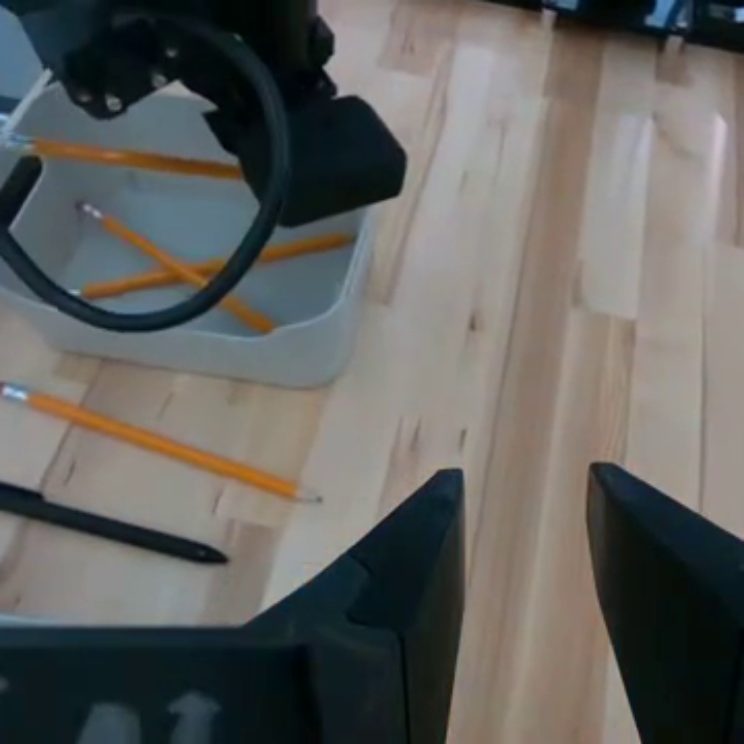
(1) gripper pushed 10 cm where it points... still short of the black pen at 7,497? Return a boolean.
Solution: true
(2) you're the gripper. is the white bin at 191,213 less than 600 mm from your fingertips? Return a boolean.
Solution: true
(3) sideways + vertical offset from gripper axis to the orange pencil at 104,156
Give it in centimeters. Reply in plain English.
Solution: To line the gripper up with the orange pencil at 104,156 in its own frame, it should move 20 cm left and 5 cm up.
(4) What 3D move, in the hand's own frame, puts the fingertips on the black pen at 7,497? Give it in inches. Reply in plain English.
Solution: Using the gripper's own axes, the move from the fingertips to the black pen at 7,497 is 10 in left, 5 in down and 8 in forward.
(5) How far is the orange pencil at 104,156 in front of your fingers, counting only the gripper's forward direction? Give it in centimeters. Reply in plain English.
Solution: Counting only the direction the gripper points, the orange pencil at 104,156 is ahead of the jaw tips by 28 cm.
